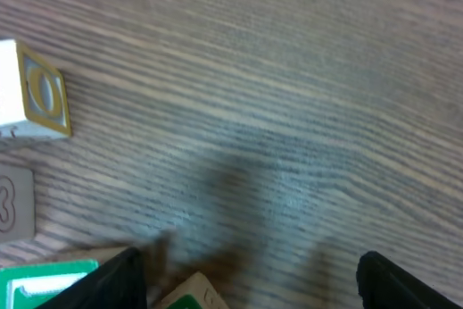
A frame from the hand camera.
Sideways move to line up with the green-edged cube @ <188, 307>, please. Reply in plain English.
Maybe 0.8 inches left.
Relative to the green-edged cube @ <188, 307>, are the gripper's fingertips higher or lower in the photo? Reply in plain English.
The gripper's fingertips are higher in the photo.
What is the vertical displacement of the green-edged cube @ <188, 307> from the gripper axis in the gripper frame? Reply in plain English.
Nudge it 0.3 inches down.
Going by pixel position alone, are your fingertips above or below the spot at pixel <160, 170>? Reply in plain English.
In the photo, the fingertips are below the spot at pixel <160, 170>.
